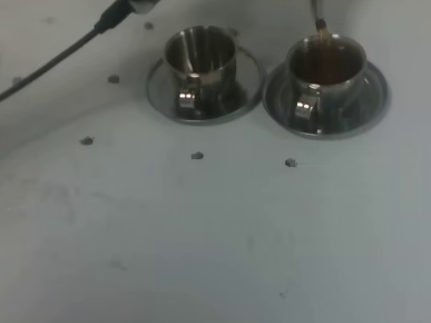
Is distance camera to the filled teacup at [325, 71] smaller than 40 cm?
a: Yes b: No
b
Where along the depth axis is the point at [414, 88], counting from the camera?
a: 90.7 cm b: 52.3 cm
b
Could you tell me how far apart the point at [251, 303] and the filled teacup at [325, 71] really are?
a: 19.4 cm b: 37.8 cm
a
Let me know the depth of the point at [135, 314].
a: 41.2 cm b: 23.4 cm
a
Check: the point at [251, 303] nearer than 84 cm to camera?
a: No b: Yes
b
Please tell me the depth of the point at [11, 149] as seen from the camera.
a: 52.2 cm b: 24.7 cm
a
